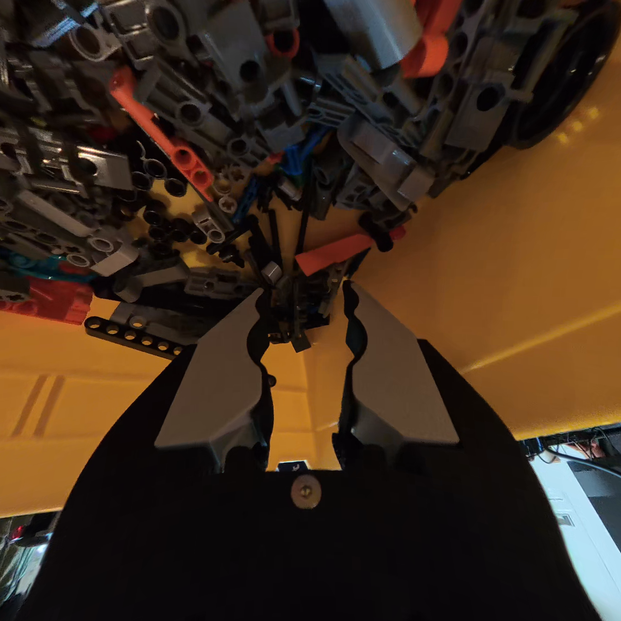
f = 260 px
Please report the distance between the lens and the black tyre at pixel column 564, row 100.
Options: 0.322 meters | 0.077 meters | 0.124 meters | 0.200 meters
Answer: 0.077 meters
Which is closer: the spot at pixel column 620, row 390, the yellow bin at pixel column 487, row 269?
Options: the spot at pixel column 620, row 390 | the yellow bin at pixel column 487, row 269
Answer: the spot at pixel column 620, row 390
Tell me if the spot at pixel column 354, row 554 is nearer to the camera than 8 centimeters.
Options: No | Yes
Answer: Yes
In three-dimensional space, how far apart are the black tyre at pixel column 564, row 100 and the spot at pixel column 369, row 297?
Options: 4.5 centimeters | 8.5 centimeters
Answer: 8.5 centimeters
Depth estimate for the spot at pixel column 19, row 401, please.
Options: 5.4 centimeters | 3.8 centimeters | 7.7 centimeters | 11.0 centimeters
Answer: 11.0 centimeters
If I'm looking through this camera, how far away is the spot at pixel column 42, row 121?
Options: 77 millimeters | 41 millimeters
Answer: 77 millimeters
